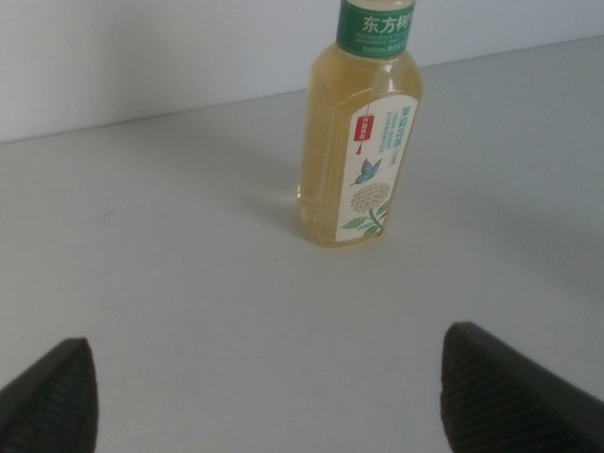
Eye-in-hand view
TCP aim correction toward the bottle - right 59 millimetres, up 29 millimetres
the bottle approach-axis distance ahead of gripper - 232 millimetres
